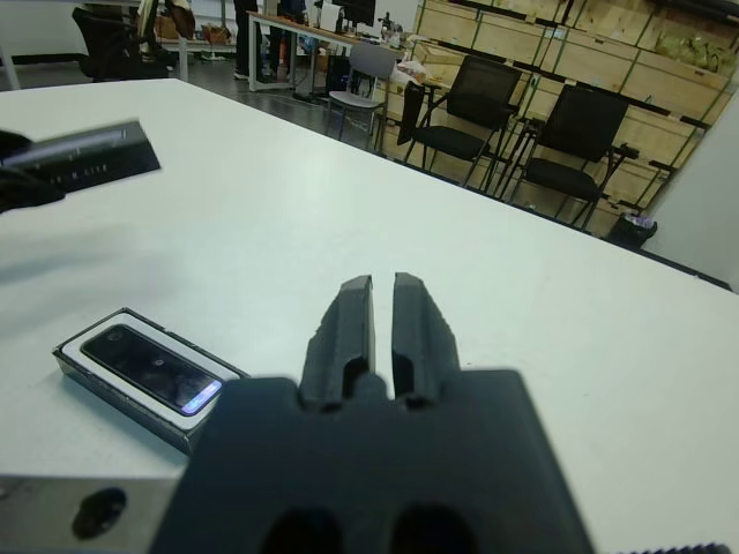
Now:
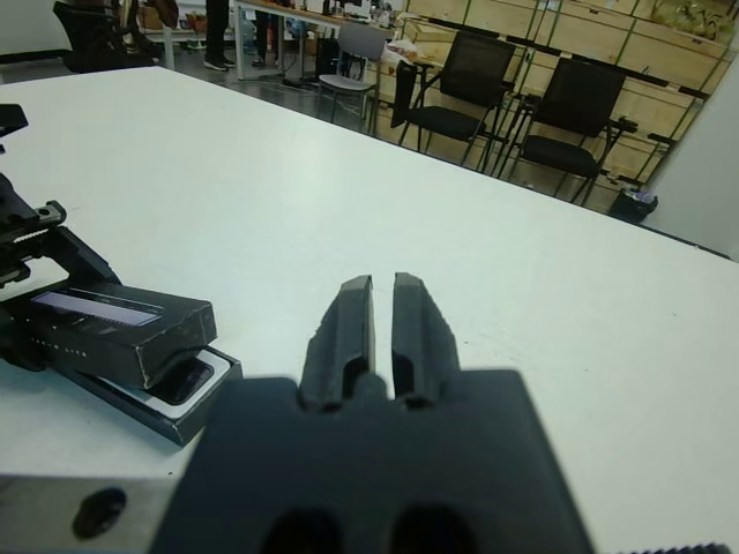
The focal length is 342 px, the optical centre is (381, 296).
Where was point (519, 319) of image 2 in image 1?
[519, 342]
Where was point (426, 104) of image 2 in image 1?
[433, 123]
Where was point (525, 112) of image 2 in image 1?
[529, 135]
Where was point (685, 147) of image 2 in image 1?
[685, 175]
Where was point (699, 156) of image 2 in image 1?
[699, 184]
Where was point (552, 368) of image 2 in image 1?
[551, 393]
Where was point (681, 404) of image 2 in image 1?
[676, 433]
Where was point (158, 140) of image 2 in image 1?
[174, 152]
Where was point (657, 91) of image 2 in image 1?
[659, 120]
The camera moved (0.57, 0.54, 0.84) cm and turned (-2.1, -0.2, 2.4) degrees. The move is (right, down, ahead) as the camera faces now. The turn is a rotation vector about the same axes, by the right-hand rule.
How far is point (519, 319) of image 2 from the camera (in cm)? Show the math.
Match in image 1: (519, 342)
Lens distortion: small
Corrected for the turn = (519, 342) rotated by (2.1, 0.2, -2.4) degrees = (521, 324)
Parallax in y = 324 − 319 = 5 px, too small to triangulate
Depth by eye ≈ 31.7 cm
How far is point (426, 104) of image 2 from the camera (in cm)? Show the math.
Match in image 1: (433, 123)
Lens distortion: small
Corrected for the turn = (433, 123) rotated by (2.1, 0.2, -2.4) degrees = (428, 105)
Parallax in x = 428 − 426 = 2 px, too small to triangulate
Depth by eye ≈ 236.5 cm
